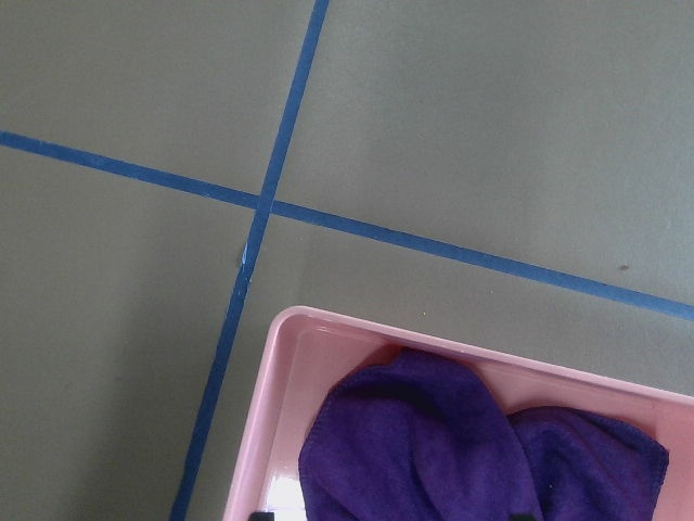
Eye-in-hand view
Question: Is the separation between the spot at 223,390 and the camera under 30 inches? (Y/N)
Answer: Y

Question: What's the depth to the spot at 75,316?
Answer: approx. 13.5 inches

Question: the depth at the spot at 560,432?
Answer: approx. 12.9 inches

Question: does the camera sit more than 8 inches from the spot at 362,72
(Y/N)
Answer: Y

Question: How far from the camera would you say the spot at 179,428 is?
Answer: approx. 13.3 inches

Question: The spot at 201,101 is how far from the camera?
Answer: approx. 14.4 inches

